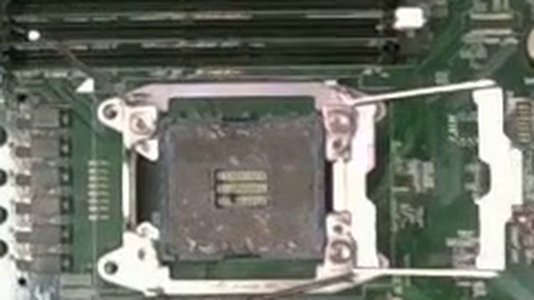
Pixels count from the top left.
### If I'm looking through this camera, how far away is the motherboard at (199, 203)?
31.5 cm

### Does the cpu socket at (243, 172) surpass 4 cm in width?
yes

